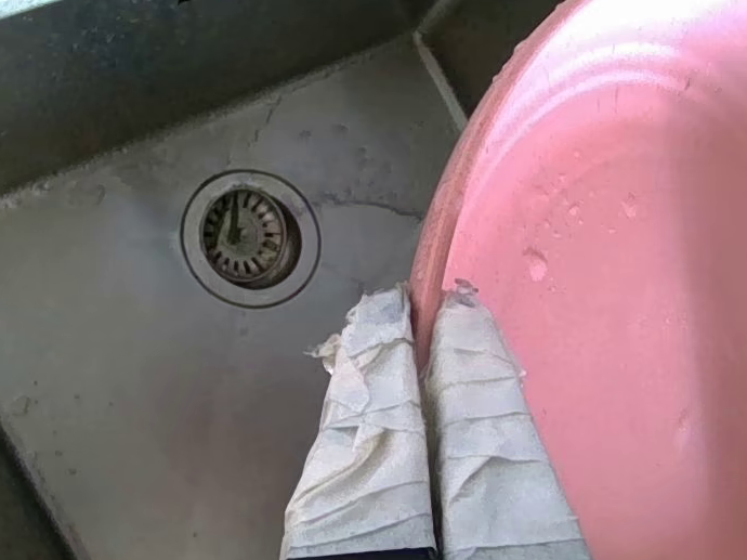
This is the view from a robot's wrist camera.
Prompt: How wide must the gripper open to fit around the drain strainer at pixel (247,220)?
Response: Approx. 116 mm

Prompt: Which one is less deep in the scene, the drain strainer at pixel (247,220) or the pink plate?
Response: The pink plate

